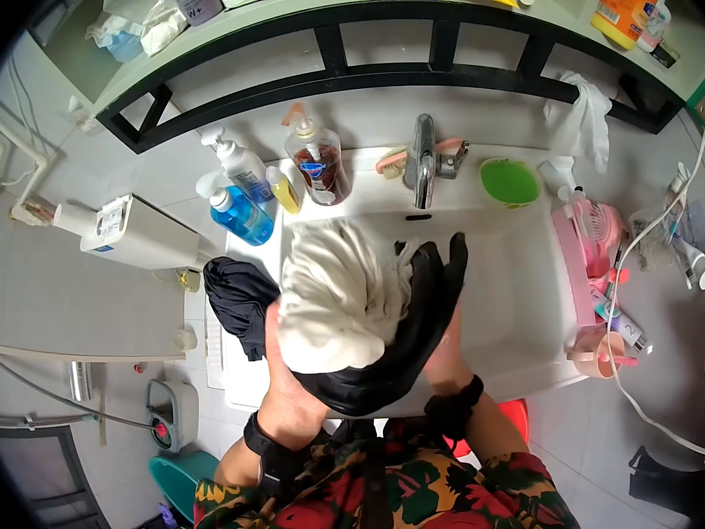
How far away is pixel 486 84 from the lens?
20.4 centimetres

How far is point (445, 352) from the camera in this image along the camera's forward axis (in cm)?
33.2

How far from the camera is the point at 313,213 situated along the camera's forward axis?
1.678 feet

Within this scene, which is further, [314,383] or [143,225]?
[143,225]

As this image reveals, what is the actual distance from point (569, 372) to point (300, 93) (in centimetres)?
64.5

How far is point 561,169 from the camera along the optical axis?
1.459 feet

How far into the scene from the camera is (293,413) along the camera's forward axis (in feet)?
0.685

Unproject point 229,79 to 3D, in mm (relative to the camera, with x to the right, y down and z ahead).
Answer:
(-222, -324, 359)

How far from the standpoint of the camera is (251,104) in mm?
230

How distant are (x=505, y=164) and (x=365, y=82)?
38.4 centimetres

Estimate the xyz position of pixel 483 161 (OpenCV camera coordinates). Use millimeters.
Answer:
(259, -206, 467)

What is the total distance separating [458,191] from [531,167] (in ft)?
0.617

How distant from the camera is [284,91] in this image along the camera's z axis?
22.3 cm

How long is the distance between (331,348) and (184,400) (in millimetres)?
1744

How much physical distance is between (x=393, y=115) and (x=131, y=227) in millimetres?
717

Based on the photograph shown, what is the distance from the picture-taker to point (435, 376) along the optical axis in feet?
1.072

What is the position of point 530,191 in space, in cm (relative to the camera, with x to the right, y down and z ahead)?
(35.9, -14.8, 44.6)

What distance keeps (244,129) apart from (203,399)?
1531 millimetres

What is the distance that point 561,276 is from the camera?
16.33 inches
